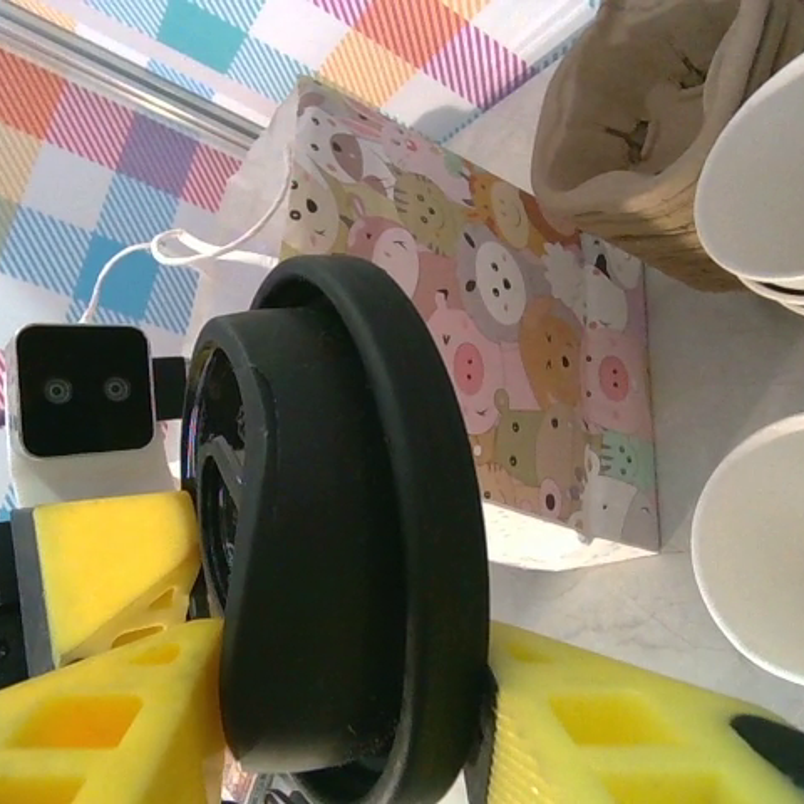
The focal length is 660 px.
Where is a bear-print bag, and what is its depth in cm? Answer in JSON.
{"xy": [531, 309], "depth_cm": 36.6}
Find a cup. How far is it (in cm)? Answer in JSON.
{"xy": [784, 518], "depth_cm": 24.3}
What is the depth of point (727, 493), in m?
0.241
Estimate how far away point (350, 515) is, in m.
0.079
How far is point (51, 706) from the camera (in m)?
0.069
